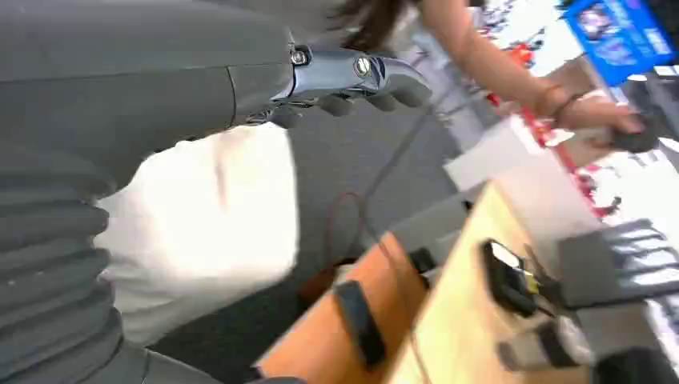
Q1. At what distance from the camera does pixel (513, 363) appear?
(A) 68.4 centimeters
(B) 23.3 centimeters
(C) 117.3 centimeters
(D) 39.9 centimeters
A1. A

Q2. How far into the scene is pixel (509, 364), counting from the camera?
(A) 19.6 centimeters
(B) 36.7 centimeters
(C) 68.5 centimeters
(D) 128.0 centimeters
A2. C

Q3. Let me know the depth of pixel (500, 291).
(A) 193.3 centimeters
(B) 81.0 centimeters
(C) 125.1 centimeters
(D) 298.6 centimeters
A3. B

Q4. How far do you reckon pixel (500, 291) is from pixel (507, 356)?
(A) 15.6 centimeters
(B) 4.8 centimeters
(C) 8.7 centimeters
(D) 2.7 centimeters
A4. A

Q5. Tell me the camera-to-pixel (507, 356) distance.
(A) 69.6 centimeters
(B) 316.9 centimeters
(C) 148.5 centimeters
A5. A

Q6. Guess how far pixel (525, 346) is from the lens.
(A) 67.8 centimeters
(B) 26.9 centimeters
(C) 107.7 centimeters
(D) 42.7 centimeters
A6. A

